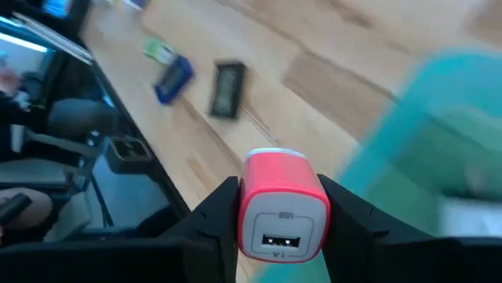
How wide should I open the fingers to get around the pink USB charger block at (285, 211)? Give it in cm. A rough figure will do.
about 3 cm
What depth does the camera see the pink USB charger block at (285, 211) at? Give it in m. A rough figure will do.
about 0.08 m
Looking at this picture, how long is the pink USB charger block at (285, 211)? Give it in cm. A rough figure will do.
about 4 cm
